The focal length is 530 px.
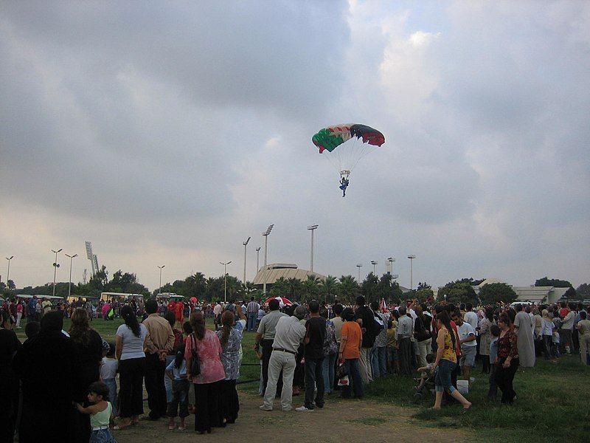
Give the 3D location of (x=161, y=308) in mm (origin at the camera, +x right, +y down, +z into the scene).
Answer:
(-8673, 5646, 34719)

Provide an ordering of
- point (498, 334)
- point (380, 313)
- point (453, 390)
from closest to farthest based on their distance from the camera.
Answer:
point (453, 390) < point (498, 334) < point (380, 313)

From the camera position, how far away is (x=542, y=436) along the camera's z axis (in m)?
7.86

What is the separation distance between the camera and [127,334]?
790 centimetres

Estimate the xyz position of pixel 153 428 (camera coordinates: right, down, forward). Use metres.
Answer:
(-2.13, 3.11, 8.02)

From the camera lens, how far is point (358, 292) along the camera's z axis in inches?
3103

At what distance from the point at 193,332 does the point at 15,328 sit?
21127mm

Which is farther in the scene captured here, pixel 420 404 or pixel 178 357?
pixel 420 404

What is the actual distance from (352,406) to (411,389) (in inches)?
71.6

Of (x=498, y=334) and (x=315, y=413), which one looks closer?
(x=315, y=413)

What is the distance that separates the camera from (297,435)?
7793 mm

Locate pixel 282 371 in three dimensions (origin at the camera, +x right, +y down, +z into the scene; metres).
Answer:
(-0.23, 2.79, 9.91)

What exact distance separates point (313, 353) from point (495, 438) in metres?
3.43

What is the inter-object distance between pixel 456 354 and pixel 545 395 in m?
2.62

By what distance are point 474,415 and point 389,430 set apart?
70.3 inches

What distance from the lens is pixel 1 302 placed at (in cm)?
3194

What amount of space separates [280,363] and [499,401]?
4293mm

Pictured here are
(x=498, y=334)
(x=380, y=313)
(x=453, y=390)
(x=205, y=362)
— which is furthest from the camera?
(x=380, y=313)

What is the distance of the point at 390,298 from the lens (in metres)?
78.1

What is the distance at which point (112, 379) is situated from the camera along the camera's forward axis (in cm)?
786

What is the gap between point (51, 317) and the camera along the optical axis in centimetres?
521

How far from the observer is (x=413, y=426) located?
8.56 m

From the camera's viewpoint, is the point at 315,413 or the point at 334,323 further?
the point at 334,323
